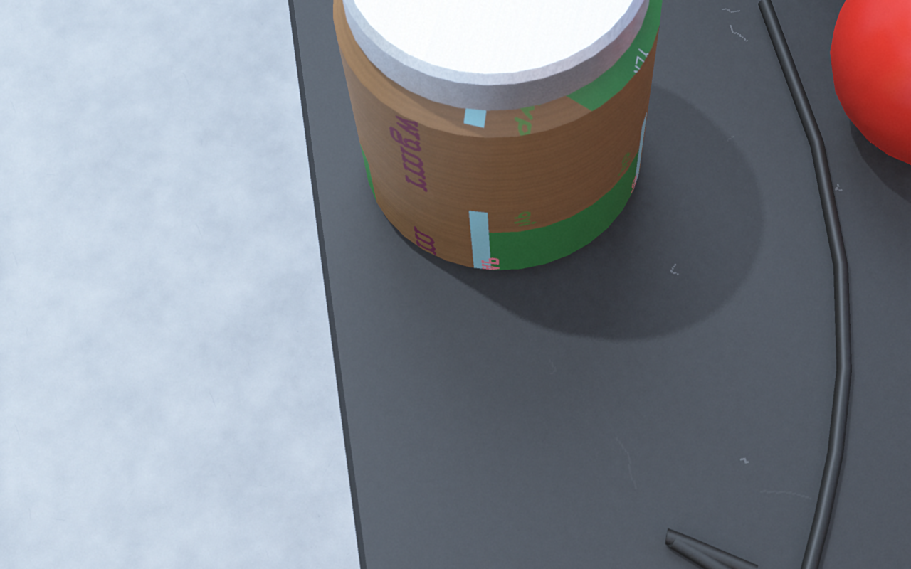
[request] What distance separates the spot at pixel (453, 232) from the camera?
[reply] approximately 0.387 m
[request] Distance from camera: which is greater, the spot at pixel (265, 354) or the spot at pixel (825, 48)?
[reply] the spot at pixel (265, 354)
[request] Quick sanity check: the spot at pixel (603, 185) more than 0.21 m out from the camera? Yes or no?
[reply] yes
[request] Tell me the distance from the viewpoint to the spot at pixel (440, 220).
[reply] approximately 0.383 m
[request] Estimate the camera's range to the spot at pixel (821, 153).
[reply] approximately 0.417 m
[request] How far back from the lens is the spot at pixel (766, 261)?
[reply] approximately 0.406 m
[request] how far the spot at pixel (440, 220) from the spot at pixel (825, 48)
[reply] approximately 0.149 m
